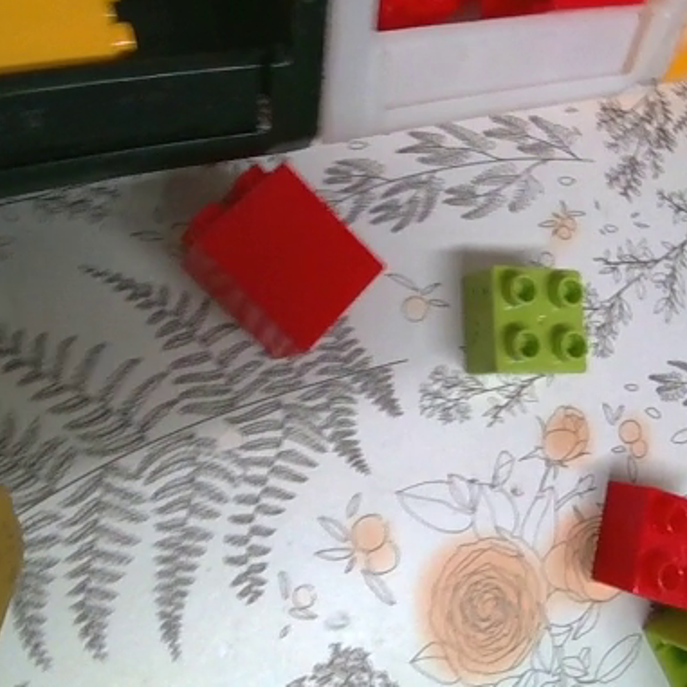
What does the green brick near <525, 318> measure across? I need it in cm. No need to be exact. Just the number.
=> 4
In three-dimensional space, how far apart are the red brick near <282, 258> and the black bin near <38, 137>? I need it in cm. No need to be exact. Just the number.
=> 6
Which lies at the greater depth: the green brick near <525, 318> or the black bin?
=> green brick
